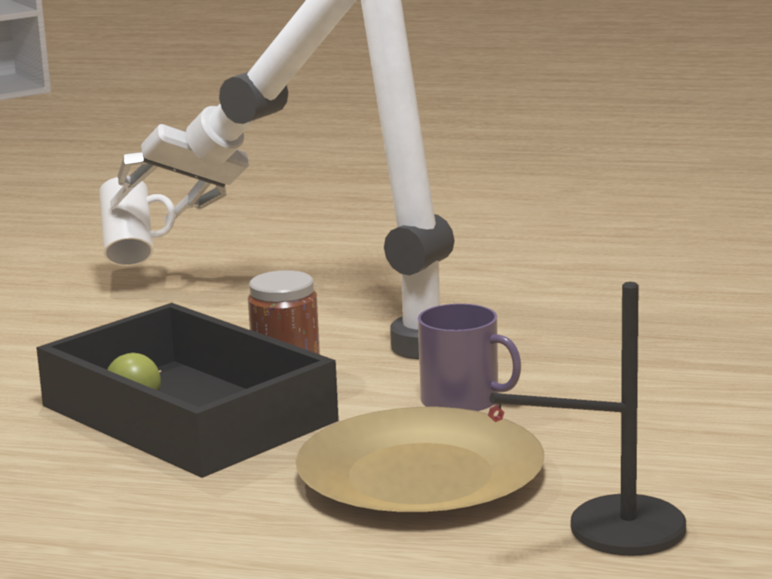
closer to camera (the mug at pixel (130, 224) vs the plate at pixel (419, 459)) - the plate
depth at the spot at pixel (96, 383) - 1.99m
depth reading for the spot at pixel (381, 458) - 1.91m
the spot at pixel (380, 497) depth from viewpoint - 1.82m
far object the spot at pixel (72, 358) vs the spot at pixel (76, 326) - the spot at pixel (76, 326)
